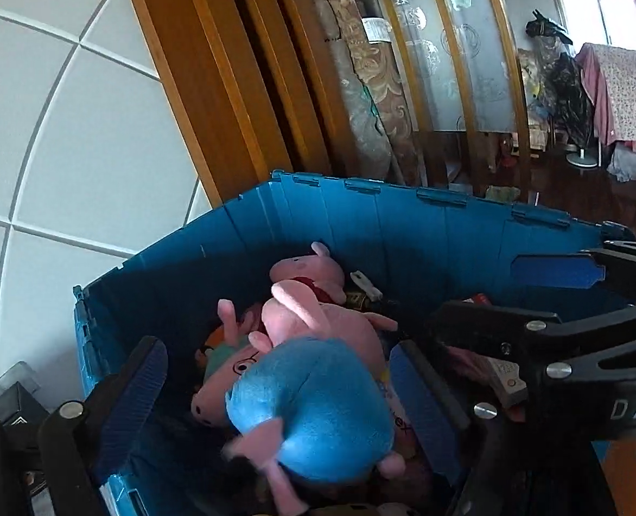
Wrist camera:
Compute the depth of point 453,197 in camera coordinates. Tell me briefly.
From the lens, point 453,197 is about 33.3 cm away.
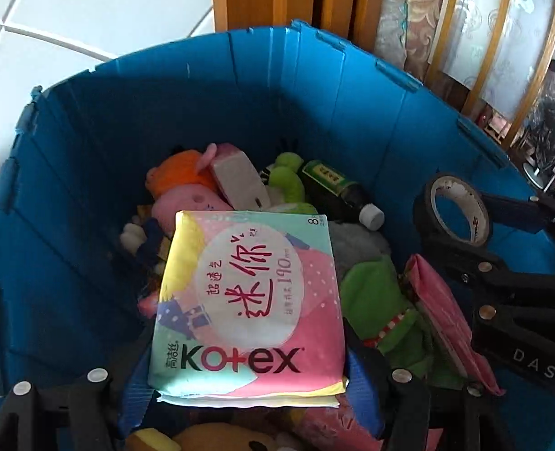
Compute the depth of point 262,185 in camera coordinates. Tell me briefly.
From the lens, point 262,185 is about 35.8 cm away.
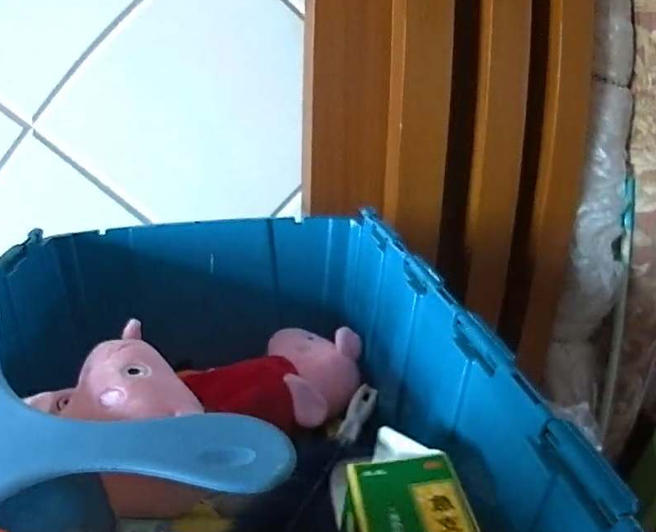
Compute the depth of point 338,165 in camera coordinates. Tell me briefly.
From the lens, point 338,165 is about 75.1 cm away.
